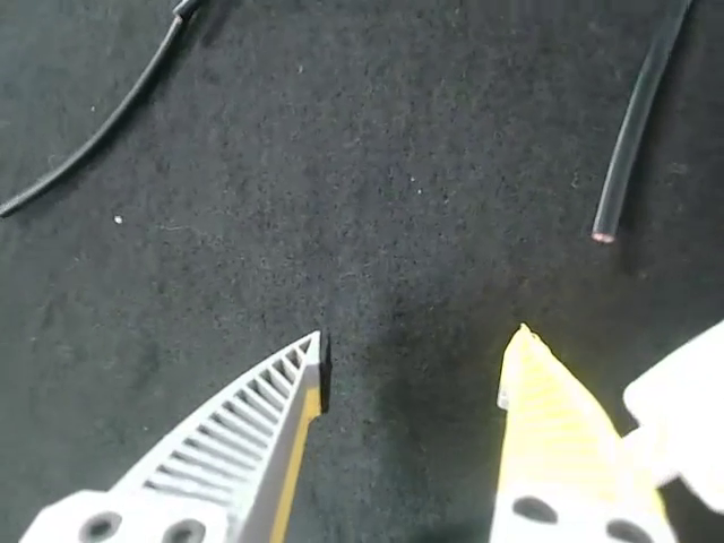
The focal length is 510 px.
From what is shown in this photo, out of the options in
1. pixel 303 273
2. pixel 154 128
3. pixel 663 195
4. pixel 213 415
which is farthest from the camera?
pixel 154 128

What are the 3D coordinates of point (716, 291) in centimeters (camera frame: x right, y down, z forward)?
(8.7, 0.6, 12.2)

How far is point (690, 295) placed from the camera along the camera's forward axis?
12.3 cm

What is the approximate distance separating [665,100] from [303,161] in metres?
0.098

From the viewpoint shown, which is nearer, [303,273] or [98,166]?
[303,273]

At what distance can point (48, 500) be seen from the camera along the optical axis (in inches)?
6.57

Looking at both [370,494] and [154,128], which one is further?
[154,128]

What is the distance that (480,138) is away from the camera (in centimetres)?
14.2

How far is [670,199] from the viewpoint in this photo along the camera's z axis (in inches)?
5.00

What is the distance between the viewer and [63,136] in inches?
7.18

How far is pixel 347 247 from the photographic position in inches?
5.83

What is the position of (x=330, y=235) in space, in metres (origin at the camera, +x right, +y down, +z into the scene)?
(-0.006, -0.009, 0.150)

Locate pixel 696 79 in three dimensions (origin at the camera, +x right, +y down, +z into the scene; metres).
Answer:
(0.087, -0.047, 0.129)

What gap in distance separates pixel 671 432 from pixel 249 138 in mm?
135

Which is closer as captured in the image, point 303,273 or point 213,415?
point 213,415

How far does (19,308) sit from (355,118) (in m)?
0.133

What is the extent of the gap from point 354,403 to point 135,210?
96mm

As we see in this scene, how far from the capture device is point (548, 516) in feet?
0.236

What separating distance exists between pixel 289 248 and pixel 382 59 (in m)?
0.062

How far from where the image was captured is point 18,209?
0.184 meters

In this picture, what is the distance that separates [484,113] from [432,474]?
3.85 inches

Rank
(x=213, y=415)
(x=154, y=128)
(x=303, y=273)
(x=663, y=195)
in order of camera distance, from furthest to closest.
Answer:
1. (x=154, y=128)
2. (x=303, y=273)
3. (x=663, y=195)
4. (x=213, y=415)

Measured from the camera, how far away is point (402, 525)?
0.444 ft
